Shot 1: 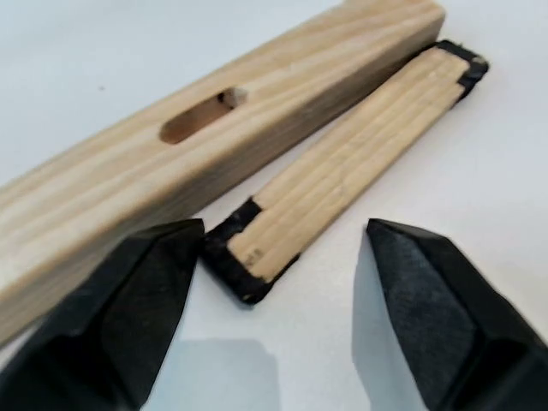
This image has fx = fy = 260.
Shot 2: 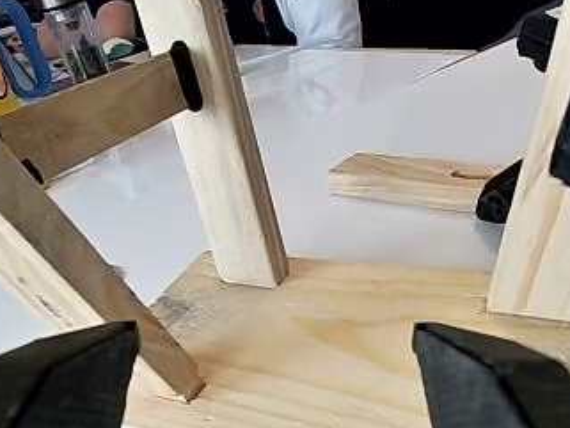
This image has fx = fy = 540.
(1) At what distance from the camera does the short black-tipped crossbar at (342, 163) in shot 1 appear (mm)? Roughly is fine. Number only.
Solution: 101
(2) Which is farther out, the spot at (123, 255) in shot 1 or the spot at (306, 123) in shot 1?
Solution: spot at (306, 123) in shot 1
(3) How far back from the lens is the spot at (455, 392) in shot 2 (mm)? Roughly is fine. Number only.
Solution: 79
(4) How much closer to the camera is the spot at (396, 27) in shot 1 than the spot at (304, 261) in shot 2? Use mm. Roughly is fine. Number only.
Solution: 177
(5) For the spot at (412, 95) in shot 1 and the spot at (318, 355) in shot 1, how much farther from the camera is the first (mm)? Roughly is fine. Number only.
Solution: 31
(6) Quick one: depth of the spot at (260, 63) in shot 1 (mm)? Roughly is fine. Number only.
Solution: 104
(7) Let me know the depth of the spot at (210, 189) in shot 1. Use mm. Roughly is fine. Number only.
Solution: 97
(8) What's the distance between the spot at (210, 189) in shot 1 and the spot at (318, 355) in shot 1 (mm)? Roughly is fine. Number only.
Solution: 68
